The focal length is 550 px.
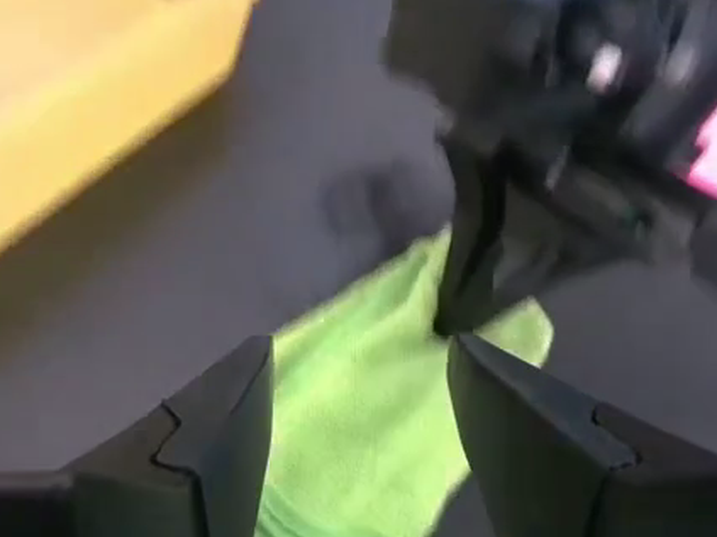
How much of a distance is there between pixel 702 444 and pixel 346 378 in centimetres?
17.9

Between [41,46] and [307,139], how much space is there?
14.5 centimetres

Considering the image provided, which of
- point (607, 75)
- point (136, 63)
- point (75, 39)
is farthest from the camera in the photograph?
point (75, 39)

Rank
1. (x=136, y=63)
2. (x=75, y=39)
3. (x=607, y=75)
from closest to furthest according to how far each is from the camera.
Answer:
(x=607, y=75), (x=136, y=63), (x=75, y=39)

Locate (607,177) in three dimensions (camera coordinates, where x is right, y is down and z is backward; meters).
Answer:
(0.075, -0.028, -0.171)

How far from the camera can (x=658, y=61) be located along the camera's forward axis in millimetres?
159

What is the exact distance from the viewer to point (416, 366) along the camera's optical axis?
0.23 meters

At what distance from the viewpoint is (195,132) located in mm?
272

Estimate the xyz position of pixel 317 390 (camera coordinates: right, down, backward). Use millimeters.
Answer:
(-16, 48, -214)

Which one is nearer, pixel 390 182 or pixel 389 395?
pixel 389 395

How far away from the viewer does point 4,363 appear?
0.20 meters

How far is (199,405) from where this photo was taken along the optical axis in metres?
0.07

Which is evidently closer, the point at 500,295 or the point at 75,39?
the point at 500,295

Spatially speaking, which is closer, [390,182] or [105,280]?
[105,280]

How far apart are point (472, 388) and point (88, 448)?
16.2 centimetres

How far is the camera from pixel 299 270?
0.25 metres

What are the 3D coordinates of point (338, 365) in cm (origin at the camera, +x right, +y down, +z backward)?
(-0.9, 3.9, -22.0)

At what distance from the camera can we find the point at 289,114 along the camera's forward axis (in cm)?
29.4

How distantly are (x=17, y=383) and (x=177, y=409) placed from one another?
0.545 ft

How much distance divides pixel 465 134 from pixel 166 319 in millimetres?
139

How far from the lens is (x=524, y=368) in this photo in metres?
0.09

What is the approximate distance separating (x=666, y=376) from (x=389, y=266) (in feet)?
0.49

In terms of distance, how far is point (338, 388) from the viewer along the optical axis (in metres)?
0.22
